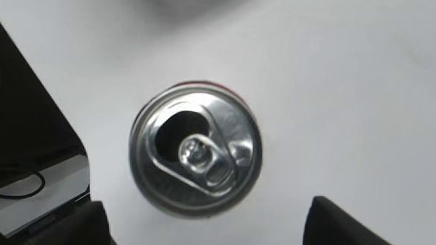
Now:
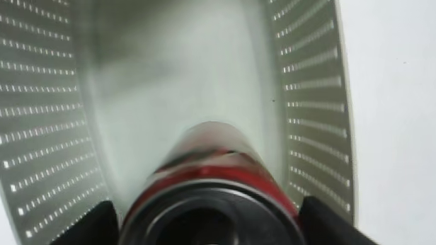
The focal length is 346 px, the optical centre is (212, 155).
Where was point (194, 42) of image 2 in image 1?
out of view
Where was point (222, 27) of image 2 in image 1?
out of view
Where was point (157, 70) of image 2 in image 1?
out of view
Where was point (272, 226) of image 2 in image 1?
moved
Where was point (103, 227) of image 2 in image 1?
on the gripper
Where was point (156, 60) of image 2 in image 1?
out of view
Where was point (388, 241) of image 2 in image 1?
out of view
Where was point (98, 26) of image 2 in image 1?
out of view
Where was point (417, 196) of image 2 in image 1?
out of view
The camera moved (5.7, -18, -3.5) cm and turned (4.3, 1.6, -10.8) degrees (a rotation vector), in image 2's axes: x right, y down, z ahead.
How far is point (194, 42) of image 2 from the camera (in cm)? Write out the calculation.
Match in image 1: out of view, so can't triangulate
Depth: about 28.8 cm
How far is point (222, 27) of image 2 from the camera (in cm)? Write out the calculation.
Match in image 1: out of view, so can't triangulate
Depth: about 28.7 cm
